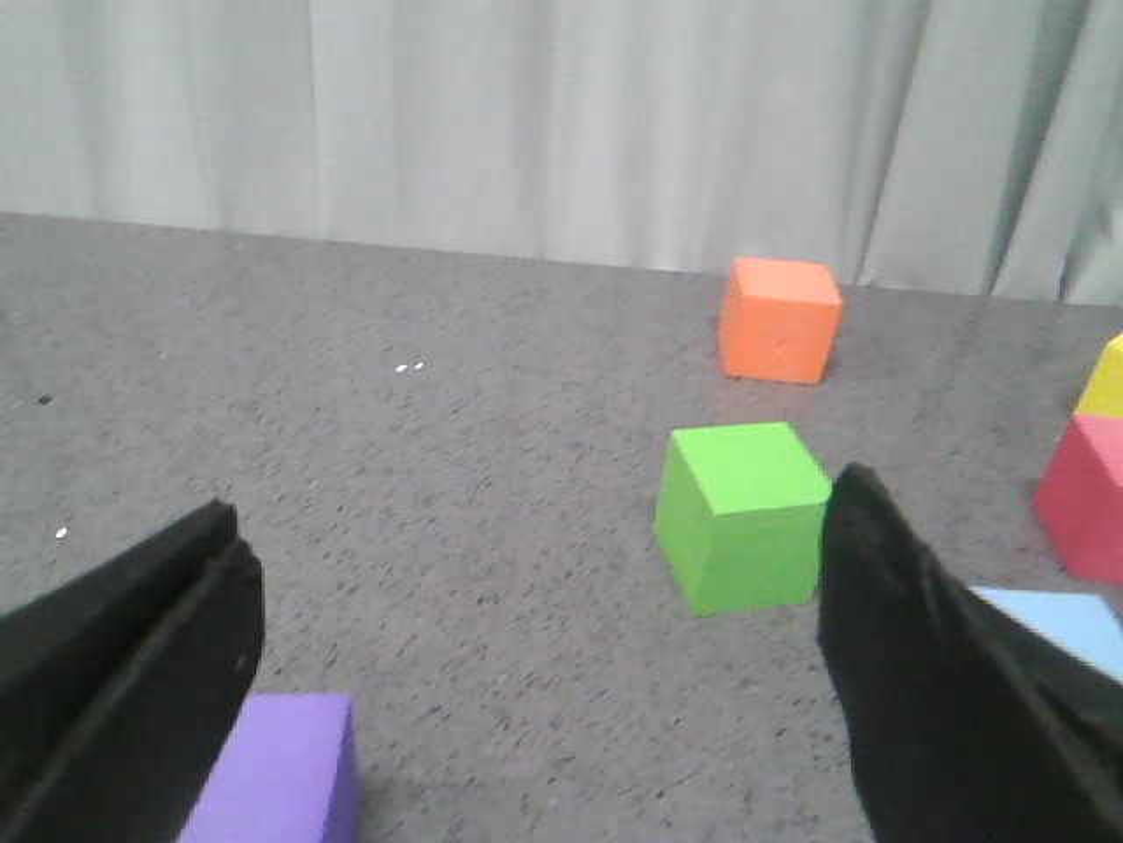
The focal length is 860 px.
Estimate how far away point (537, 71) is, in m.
0.640
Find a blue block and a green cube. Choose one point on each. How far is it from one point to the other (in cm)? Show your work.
Blue block: pixel (1062, 622), depth ≈ 32.7 cm
Green cube: pixel (741, 513), depth ≈ 36.7 cm
Offset in the image plane ≈ 11.8 cm
Depth offset = 36.7 - 32.7 = 4.0 cm
Straight-line distance = √(offset in the image plane² + depth offset²) = √(11.8² + 4.0²) = 12.5 cm
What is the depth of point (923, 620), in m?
0.084
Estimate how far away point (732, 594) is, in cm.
39.3
